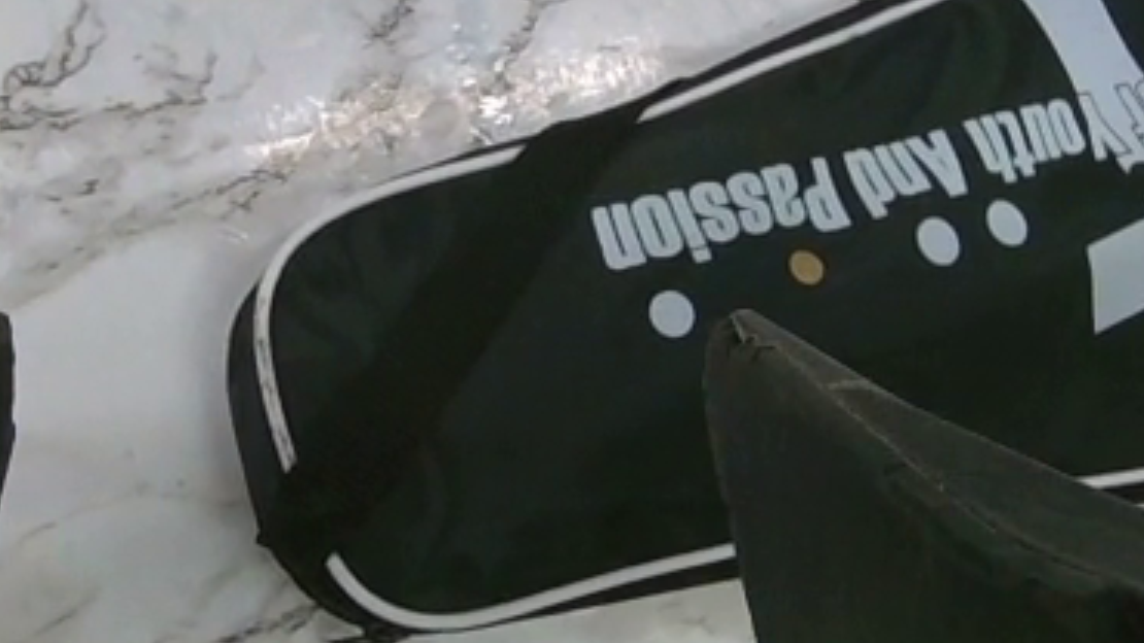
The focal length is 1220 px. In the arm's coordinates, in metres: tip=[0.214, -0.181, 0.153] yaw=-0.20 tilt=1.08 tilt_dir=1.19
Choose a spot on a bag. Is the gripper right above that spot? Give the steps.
Bag: pixel (1062, 187)
Going straight down, the gripper lands at: (197, 365)
Offset right in the image ≈ 0.222 m
Offset up in the image ≈ 0.047 m
Image right, in the arm's axes = (cos(yaw), sin(yaw)) = (cos(-0.20), sin(-0.20)) = (0.980, -0.199)
Image up, in the arm's axes = (-sin(yaw), cos(yaw)) = (0.199, 0.980)
Move = offset right * image right + offset up * image up = 0.222 * (0.980, -0.199) + 0.047 * (0.199, 0.980) = (0.227, 0.002) m
Target = tip + move = (0.214, -0.181) + (0.227, 0.002) = (0.441, -0.179) m
Distance to move = sqrt(0.227^2 + 0.002^2) = 0.227 m
Lined up (within 0.02 m)? 0.227 >= 0.02, so no
